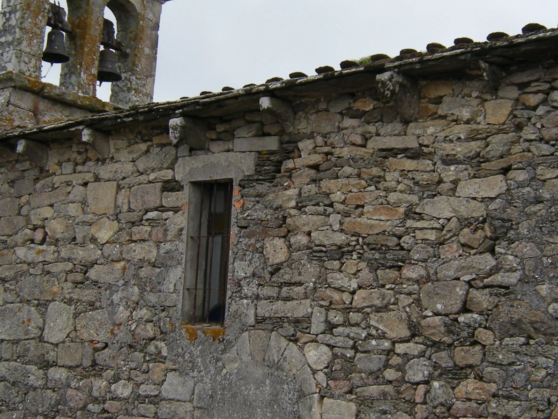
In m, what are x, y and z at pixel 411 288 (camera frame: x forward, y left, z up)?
(4.69, -0.85, -0.50)

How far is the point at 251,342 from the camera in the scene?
17.8ft

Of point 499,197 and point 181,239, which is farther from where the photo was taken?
point 181,239

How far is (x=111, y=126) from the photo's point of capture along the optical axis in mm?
6605

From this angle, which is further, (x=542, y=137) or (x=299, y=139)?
(x=299, y=139)

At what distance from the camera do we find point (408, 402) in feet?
15.0

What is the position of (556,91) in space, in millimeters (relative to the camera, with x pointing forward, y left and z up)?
(4352, -1649, 699)

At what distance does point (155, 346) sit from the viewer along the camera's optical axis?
19.8 ft

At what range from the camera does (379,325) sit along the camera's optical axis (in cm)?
479

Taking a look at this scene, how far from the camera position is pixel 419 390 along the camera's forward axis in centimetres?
455

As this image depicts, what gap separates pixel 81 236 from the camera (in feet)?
22.3

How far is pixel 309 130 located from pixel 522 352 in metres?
2.18

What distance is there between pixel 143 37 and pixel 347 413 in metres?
6.41

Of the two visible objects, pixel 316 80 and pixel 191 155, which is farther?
pixel 191 155

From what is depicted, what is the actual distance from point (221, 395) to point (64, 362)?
187cm

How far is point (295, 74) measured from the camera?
206 inches

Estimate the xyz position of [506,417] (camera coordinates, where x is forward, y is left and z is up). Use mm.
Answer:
(4234, -1313, -1200)

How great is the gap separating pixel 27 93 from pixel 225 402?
4930 millimetres

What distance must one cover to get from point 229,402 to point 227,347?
1.31 feet

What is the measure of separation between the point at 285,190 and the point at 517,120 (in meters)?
1.77

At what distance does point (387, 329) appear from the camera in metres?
4.75
